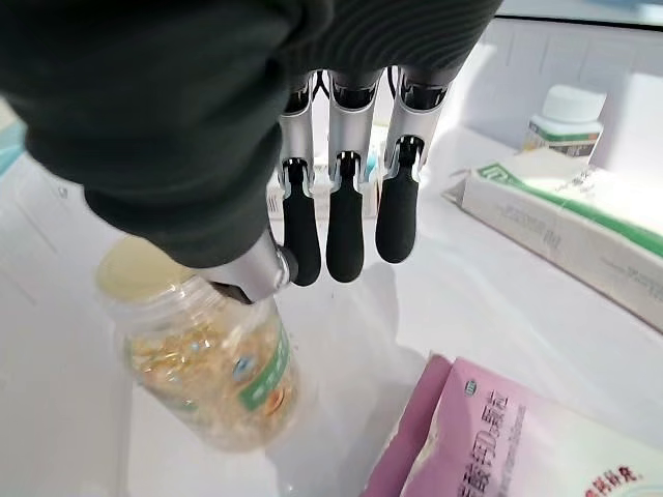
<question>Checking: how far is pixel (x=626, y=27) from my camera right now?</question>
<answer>Pixel (x=626, y=27) sits about 8.5 inches away.</answer>
